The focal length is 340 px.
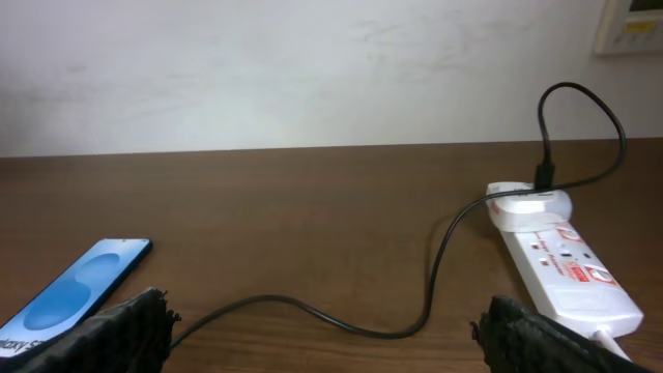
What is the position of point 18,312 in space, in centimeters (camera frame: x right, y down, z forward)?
(-30.9, 12.6, 33.2)

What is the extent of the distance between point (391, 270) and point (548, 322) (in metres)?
0.274

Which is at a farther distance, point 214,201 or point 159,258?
point 214,201

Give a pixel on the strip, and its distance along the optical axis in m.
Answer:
(559, 263), 0.294 m

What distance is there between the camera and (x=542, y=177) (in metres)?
0.333

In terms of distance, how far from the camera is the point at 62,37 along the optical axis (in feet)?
1.942

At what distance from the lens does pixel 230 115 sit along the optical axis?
24.74 inches

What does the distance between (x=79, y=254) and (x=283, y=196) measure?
26.2cm

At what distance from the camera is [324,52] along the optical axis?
1.823ft

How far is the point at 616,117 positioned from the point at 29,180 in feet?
3.394

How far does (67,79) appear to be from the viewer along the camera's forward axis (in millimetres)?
629

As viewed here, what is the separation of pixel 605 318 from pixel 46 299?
0.494m

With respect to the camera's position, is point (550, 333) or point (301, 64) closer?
point (550, 333)

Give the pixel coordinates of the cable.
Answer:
(356, 331)

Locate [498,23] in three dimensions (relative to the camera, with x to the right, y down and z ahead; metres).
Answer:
(0.258, -0.246, 0.506)

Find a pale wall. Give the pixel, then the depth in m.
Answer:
(312,73), 0.574 m

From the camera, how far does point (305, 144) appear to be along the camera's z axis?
2.106ft

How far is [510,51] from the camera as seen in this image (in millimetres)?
522

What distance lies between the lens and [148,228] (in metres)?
0.446

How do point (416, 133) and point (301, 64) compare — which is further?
point (416, 133)
